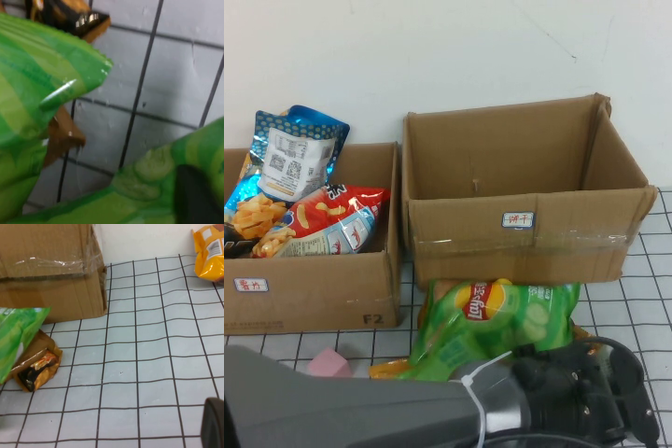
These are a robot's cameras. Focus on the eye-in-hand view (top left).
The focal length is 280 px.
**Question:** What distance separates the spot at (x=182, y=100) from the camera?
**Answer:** Approx. 0.16 m

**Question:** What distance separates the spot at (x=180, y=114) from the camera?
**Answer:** Approx. 0.17 m

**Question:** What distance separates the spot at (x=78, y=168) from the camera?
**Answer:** Approx. 0.20 m

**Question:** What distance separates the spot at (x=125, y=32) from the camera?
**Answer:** Approx. 0.16 m

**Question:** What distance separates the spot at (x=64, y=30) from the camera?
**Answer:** Approx. 0.15 m

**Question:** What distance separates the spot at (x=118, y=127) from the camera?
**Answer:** Approx. 0.18 m

